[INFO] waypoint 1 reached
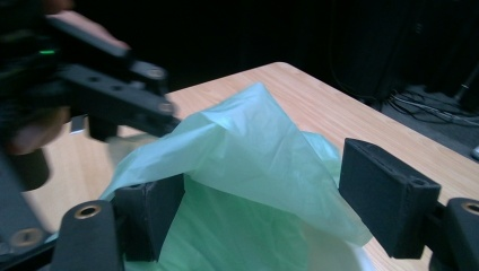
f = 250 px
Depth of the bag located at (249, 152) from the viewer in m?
approximately 0.093 m
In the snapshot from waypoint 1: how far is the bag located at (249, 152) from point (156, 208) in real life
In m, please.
approximately 0.038 m
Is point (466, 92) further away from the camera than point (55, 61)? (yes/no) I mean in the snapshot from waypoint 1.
yes
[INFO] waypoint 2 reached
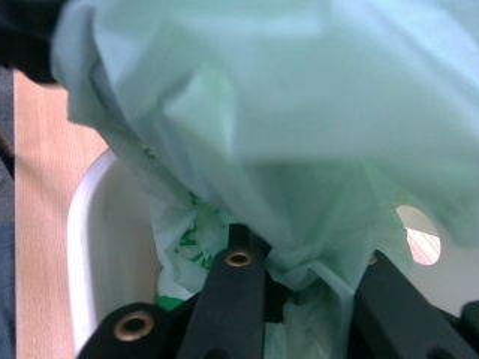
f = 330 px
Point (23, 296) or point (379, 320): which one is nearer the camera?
point (379, 320)
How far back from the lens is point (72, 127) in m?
approximately 0.324 m
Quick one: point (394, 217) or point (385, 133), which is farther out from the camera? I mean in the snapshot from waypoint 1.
point (385, 133)
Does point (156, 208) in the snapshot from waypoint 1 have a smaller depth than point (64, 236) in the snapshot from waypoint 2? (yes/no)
yes
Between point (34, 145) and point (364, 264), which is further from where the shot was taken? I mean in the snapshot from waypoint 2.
point (34, 145)
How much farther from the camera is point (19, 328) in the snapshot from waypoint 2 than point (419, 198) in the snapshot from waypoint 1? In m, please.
0.159 m
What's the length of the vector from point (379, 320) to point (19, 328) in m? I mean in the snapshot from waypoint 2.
approximately 0.255 m
